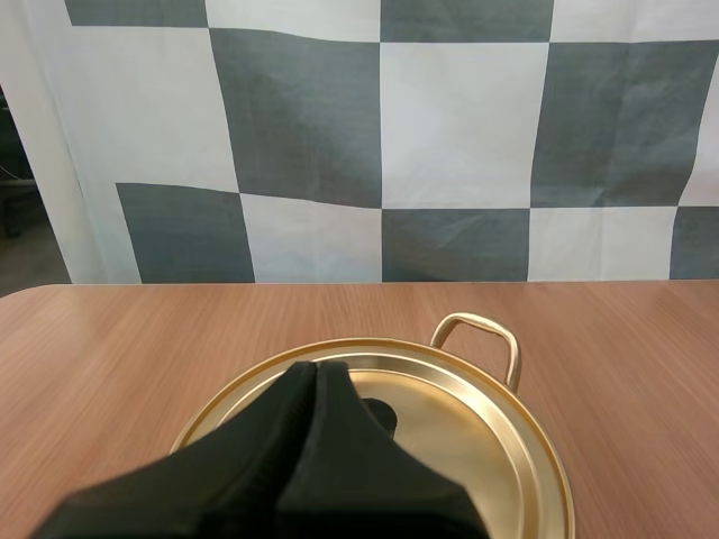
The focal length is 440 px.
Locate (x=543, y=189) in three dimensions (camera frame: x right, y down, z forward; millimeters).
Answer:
(180, -81, 447)

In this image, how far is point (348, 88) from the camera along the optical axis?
417 millimetres

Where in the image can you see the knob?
[381,419]

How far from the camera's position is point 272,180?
0.457m

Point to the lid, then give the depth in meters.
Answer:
(472, 431), 0.217 meters

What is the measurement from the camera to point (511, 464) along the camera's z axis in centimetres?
19.9

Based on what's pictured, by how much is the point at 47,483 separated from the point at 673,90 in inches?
23.13

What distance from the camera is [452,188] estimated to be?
0.445 m

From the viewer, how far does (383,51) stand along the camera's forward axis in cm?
40.6

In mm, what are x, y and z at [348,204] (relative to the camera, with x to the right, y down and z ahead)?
(-19, -66, 455)

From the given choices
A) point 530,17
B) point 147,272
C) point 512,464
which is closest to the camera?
point 512,464

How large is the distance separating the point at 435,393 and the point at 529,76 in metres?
0.325

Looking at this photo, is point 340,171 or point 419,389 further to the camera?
point 340,171

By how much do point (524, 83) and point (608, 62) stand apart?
79 millimetres

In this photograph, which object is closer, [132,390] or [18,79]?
[132,390]

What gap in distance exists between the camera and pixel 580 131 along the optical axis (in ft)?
1.404

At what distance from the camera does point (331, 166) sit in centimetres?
44.3

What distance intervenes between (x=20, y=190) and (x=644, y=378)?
149.33 inches

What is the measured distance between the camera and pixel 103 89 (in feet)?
1.457
